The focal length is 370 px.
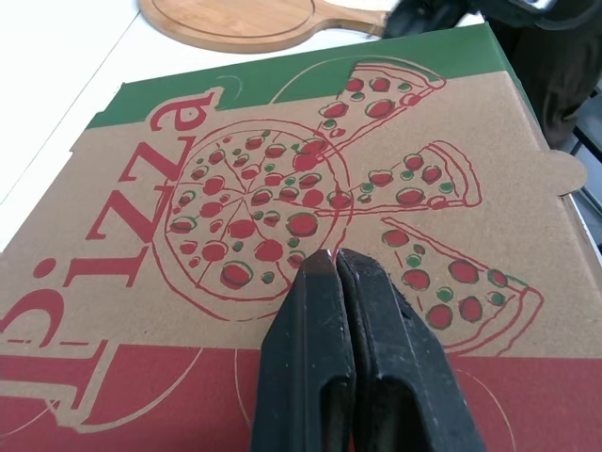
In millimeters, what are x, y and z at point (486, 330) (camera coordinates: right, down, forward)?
(44, 25, 88)

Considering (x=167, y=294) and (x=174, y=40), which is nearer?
(x=167, y=294)

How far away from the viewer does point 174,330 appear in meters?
0.107

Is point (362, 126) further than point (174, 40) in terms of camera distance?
No

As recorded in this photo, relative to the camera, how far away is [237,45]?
1.195 ft

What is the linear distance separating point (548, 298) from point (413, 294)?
0.032 meters

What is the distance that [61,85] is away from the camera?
312 mm

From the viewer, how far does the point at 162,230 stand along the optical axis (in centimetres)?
13.3

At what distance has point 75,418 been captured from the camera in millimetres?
98

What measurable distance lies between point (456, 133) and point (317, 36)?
32.7 cm

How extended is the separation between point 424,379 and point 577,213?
3.03 inches

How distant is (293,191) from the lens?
13.1 cm

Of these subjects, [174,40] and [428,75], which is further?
[174,40]

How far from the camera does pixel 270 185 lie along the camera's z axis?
0.135 metres

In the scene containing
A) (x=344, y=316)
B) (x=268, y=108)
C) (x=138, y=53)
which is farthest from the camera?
(x=138, y=53)

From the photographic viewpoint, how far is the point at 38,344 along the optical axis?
0.379 feet

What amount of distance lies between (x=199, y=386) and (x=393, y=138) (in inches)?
3.99

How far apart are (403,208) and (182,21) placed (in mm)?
366

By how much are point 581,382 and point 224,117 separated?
5.98 inches

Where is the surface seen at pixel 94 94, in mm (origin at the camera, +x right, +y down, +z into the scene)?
(-176, -113, 311)

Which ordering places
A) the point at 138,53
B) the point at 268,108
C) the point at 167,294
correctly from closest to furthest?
1. the point at 167,294
2. the point at 268,108
3. the point at 138,53

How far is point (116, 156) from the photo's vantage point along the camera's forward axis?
16.5 cm

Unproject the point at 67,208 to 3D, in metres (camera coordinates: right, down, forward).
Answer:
(-0.098, -0.008, 0.153)
